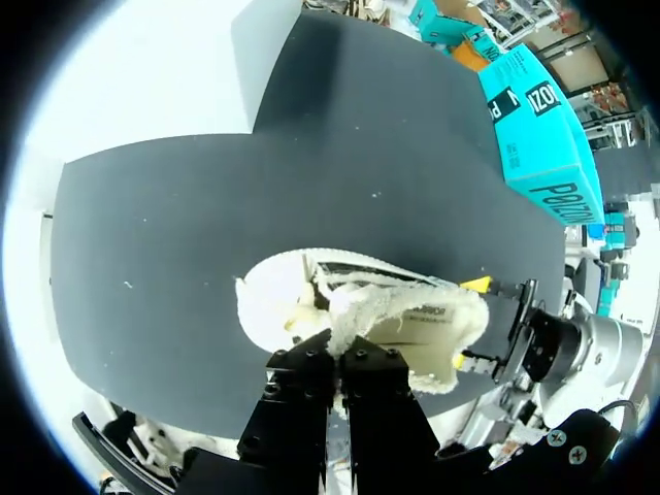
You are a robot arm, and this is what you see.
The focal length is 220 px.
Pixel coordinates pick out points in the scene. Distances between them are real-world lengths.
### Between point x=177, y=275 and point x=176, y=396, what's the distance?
15.9 cm

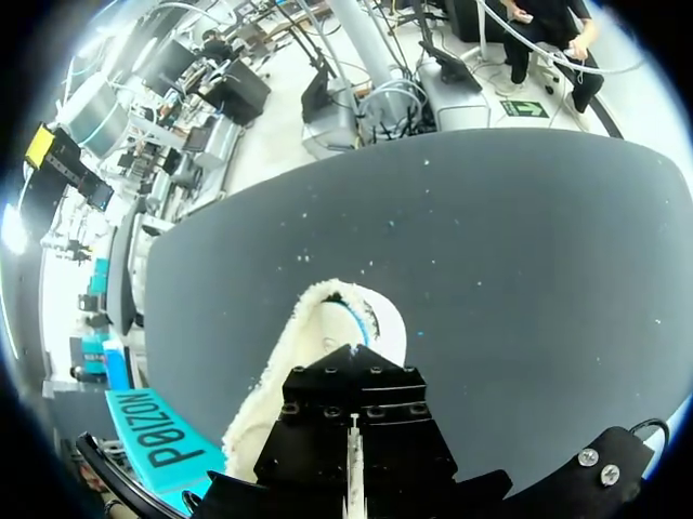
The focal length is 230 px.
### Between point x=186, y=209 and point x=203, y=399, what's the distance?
206.2 cm

